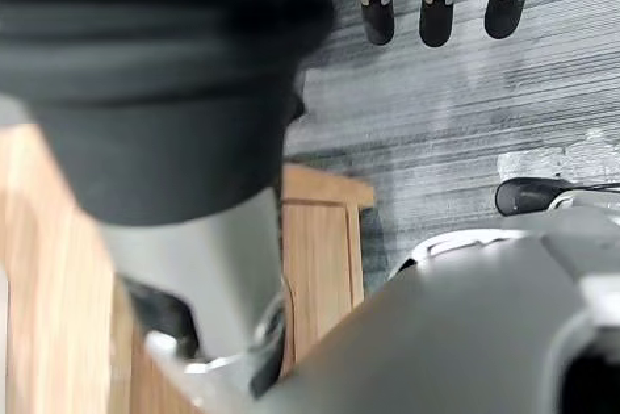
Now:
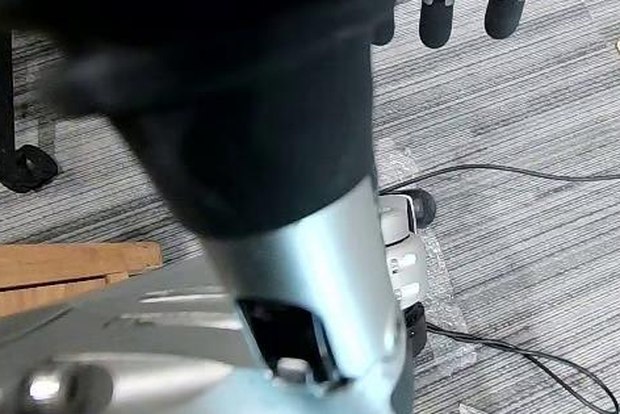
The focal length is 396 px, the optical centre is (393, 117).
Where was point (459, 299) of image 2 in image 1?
out of view
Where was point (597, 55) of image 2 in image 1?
out of view
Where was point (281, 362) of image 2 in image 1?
moved
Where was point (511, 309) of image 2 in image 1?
out of view
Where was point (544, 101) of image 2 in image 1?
out of view
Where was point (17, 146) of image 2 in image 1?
hidden
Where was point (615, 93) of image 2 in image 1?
out of view
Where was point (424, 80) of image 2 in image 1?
out of view
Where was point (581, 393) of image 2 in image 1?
out of view
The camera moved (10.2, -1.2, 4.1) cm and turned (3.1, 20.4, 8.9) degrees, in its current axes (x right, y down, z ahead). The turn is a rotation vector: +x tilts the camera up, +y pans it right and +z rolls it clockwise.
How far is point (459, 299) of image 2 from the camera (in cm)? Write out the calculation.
Same point in image 1: out of view, so can't triangulate
Depth ≈ 61.7 cm
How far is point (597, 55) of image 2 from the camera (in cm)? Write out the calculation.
Same point in image 1: out of view, so can't triangulate
Depth ≈ 72.6 cm
